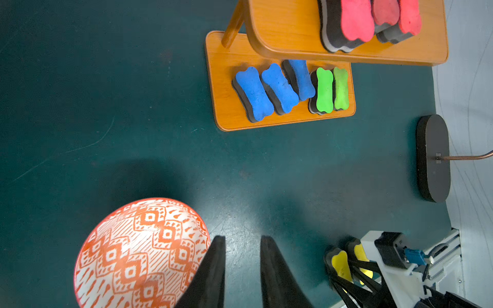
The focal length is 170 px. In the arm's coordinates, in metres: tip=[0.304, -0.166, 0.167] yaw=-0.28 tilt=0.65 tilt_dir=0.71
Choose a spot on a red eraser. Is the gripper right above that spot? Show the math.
Red eraser: pixel (357, 19)
Where the gripper would land: (200, 195)
Offset right in the picture ~ 0.090 m
Offset up in the picture ~ 0.144 m
Picture right, in the arm's axes = (cos(yaw), sin(yaw)) = (cos(-0.28), sin(-0.28)) = (0.961, -0.276)
Picture up, in the arm's axes = (-sin(yaw), cos(yaw)) = (0.276, 0.961)
Move = offset right * picture right + offset up * picture up = 0.090 * (0.961, -0.276) + 0.144 * (0.276, 0.961) = (0.126, 0.114) m
New position = tip + move = (0.304, -0.166) + (0.126, 0.114) = (0.430, -0.052) m
Length of the move = sqrt(0.126**2 + 0.114**2) = 0.170 m
Lined up (within 0.02 m)? 0.170 >= 0.02, so no
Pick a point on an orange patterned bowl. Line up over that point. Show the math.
Orange patterned bowl: pixel (142, 252)
Where the gripper would land: (200, 195)
Offset right in the picture ~ -0.066 m
Offset up in the picture ~ -0.055 m
Picture right, in the arm's axes = (cos(yaw), sin(yaw)) = (cos(-0.28), sin(-0.28)) = (0.961, -0.276)
Picture up, in the arm's axes = (-sin(yaw), cos(yaw)) = (0.276, 0.961)
Move = offset right * picture right + offset up * picture up = -0.066 * (0.961, -0.276) + (-0.055) * (0.276, 0.961) = (-0.079, -0.035) m
New position = tip + move = (0.304, -0.166) + (-0.079, -0.035) = (0.225, -0.201) m
Length of the move = sqrt((-0.079)**2 + (-0.035)**2) = 0.086 m
Lined up to begin with (within 0.02 m)? 0.086 >= 0.02, so no
